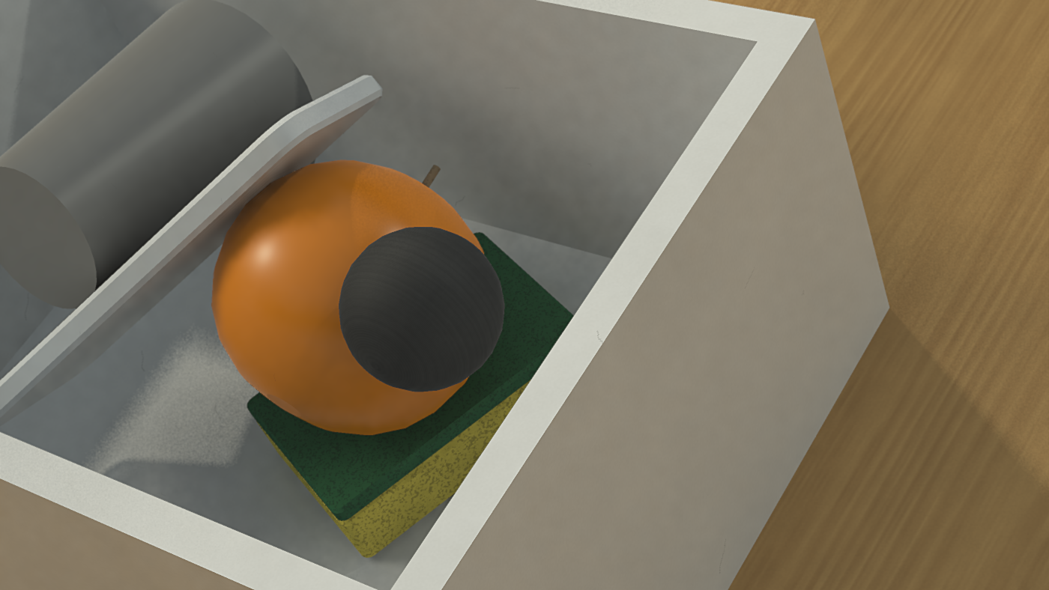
Input: How much distance separates the camera from the cup at (138,146) in m? Answer in JSON.
Output: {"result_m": 0.549}
Input: Given the point at (791,6) and the ball at (421,308), return the one farther from the camera. Answer in JSON.
Output: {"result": "point at (791,6)"}
Input: What's the range from the camera to the phone at (181,245) in m? Answer in JSON.
Output: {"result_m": 0.526}
